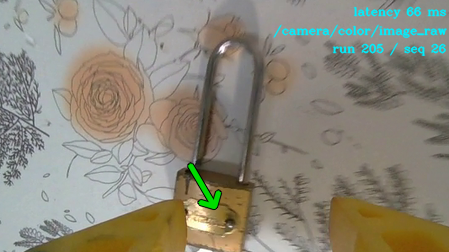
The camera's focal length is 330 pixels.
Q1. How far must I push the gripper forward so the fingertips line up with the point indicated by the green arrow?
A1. 0.023 m

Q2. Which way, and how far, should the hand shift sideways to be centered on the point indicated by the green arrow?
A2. 0.016 m left

